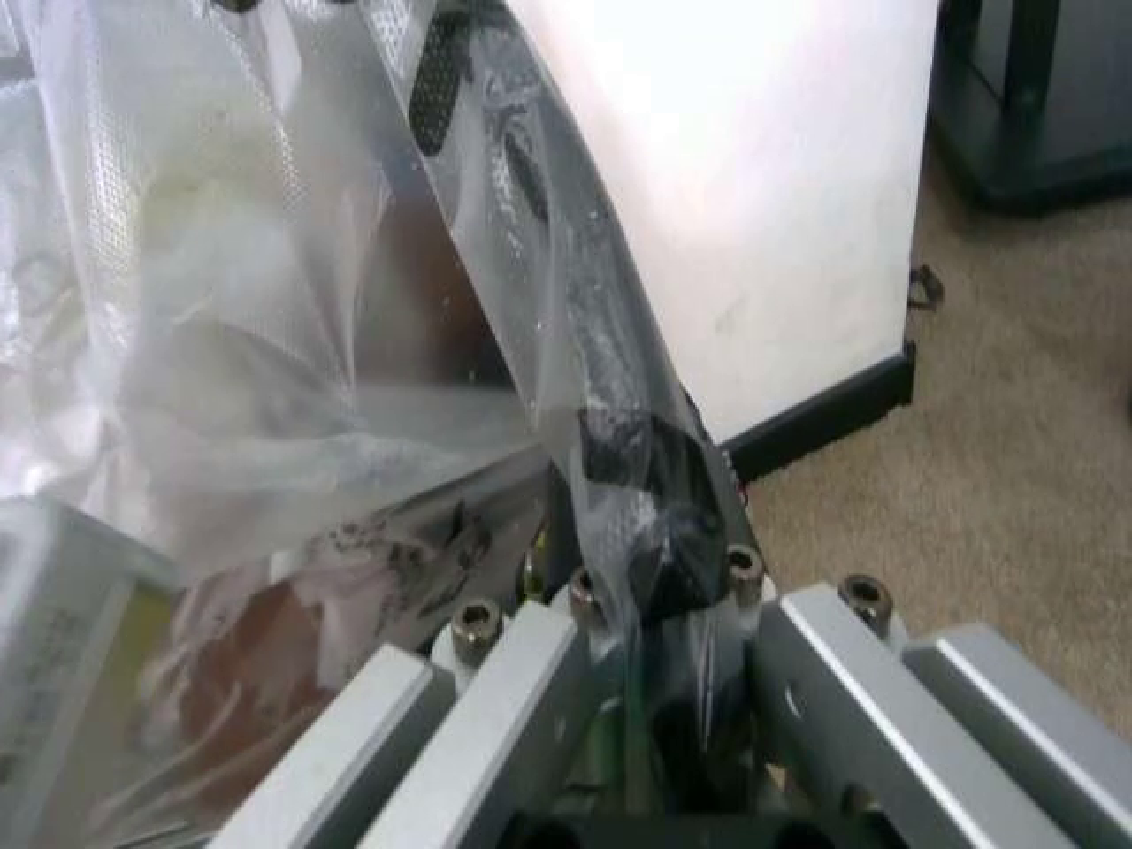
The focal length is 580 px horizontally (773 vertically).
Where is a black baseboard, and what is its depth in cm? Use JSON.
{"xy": [862, 398], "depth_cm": 56.5}
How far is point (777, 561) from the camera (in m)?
0.527
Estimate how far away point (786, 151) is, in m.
0.431
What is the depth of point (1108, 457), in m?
0.490
